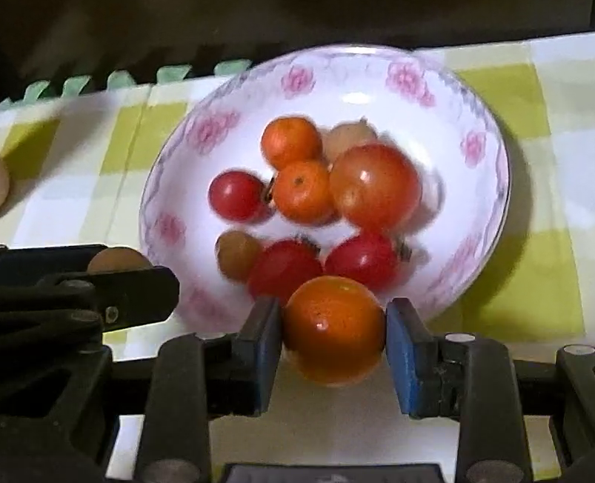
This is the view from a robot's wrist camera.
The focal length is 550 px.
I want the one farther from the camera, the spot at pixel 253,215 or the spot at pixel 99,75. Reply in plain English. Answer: I think the spot at pixel 99,75.
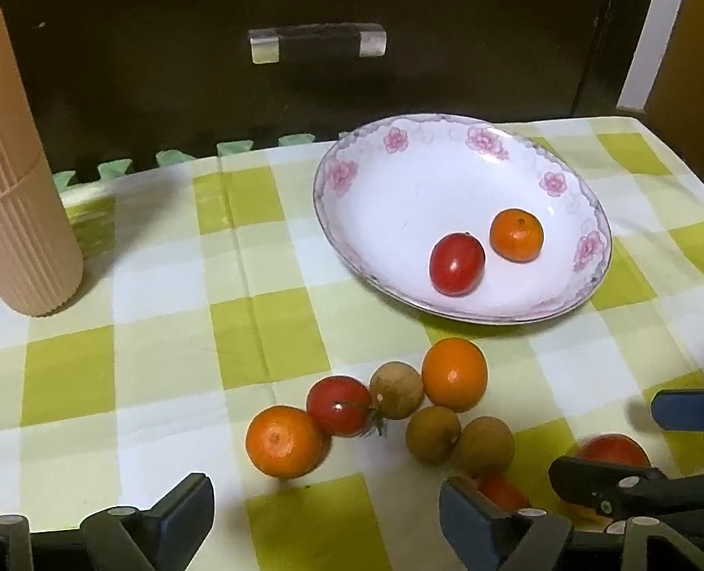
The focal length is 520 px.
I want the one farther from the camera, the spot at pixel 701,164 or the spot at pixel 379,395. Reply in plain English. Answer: I think the spot at pixel 701,164.
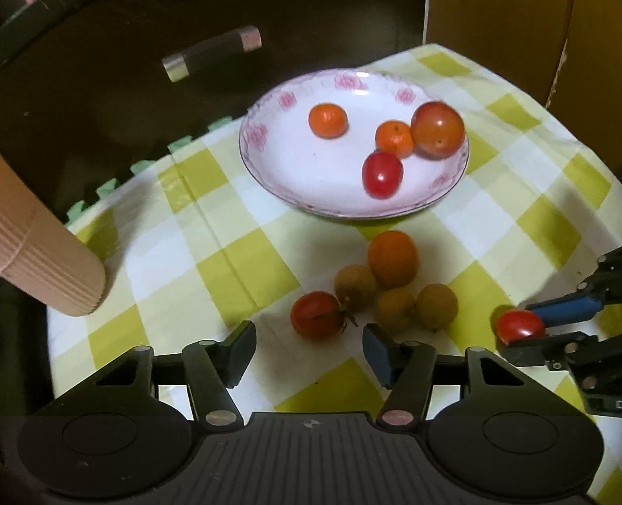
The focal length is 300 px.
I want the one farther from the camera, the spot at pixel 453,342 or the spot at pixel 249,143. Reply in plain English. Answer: I think the spot at pixel 249,143.
